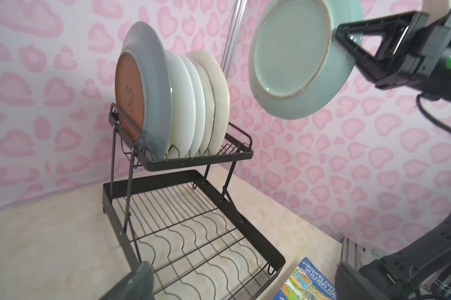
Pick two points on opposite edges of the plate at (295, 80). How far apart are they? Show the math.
Actual span ≈ 17.2 cm
Edges: (249, 57), (352, 57)
Span in the image = 352 − 249 = 103 px
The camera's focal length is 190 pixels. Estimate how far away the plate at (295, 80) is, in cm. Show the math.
Distance from the camera = focal length × actual span / span in the image = 190 × 17.2 / 103 = 31.7 cm
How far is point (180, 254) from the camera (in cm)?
44.0
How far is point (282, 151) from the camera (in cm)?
81.8
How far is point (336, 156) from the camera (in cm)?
72.0
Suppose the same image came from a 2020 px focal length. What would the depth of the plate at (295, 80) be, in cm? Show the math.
Distance from the camera = focal length × actual span / span in the image = 2020 × 17.2 / 103 = 337.3 cm
